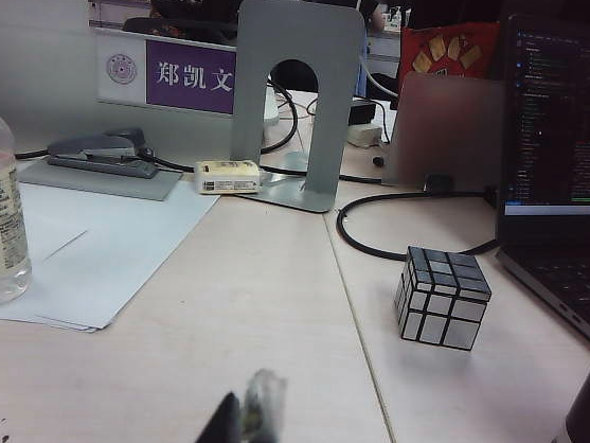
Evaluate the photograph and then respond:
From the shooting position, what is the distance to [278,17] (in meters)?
0.563

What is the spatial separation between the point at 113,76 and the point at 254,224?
0.877 feet

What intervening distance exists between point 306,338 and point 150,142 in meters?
0.387

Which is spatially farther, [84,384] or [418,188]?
[418,188]

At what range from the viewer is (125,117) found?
24.74 inches

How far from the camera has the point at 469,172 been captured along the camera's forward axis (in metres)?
0.707

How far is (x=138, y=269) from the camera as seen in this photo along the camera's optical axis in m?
0.437

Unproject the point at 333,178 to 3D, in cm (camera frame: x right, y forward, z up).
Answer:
(5.1, 64.0, 5.7)

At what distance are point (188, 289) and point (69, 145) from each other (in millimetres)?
317

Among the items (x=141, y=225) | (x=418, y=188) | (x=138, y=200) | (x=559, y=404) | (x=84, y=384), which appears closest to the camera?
(x=84, y=384)

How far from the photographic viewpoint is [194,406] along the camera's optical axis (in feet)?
1.018

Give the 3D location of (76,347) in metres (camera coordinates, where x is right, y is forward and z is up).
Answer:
(-0.155, 0.342, -0.089)

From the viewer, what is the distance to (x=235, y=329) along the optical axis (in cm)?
38.2

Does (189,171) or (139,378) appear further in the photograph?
(189,171)

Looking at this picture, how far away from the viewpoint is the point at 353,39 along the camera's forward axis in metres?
0.559

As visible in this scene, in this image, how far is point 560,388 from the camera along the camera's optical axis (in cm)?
37.4

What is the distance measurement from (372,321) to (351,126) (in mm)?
528

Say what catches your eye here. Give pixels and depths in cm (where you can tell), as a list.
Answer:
- grey bookend (297, 100)
- mirrored silver cube (442, 297): 38.0 cm
- laptop (560, 172): 54.8 cm
